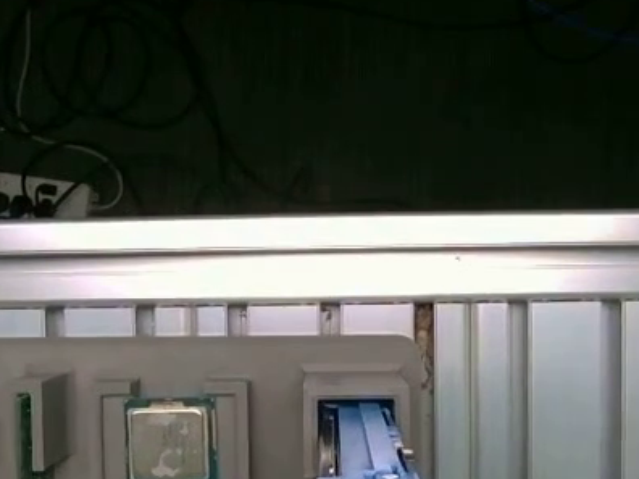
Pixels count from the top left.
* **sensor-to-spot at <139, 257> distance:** 10.8 inches.
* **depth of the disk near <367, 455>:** 6.7 inches.
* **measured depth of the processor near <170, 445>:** 9.8 inches.
